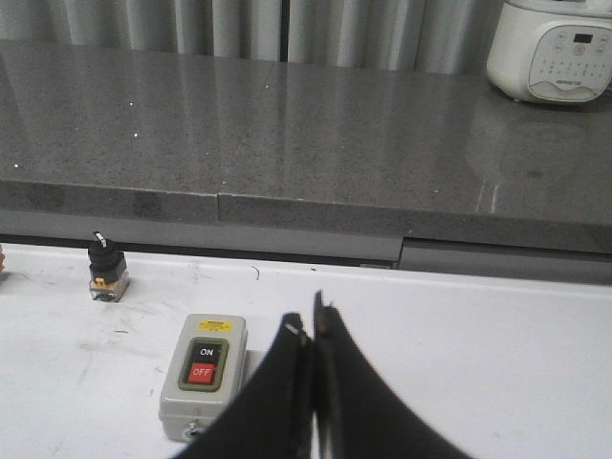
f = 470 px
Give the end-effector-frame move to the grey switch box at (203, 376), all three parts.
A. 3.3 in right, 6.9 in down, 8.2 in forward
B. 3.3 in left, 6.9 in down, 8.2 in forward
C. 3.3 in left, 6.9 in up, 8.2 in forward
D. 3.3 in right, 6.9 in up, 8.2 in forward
B
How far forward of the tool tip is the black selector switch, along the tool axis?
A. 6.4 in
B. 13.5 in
B
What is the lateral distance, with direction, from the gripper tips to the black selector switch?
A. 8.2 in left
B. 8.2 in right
A
